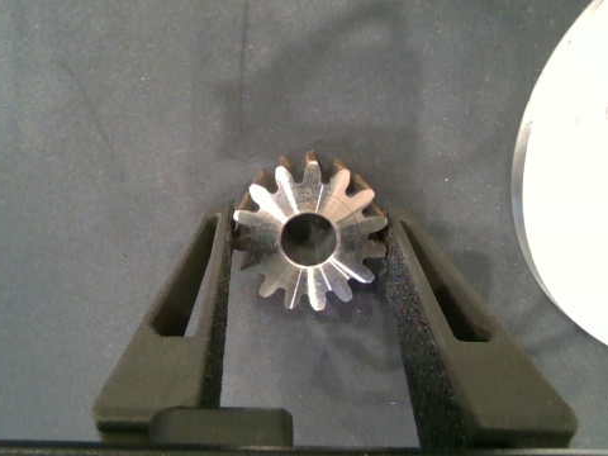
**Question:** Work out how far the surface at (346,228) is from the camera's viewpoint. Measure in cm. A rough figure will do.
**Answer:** 11 cm.

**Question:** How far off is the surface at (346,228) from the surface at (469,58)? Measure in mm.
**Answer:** The distance is about 60 mm.

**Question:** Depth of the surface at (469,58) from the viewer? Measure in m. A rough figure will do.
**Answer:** That's 0.12 m.

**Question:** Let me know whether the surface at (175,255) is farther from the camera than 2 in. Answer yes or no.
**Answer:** yes

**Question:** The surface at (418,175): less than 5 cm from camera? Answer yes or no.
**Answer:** no

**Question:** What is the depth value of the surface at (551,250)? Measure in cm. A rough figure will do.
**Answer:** The camera is 13 cm from the surface at (551,250).

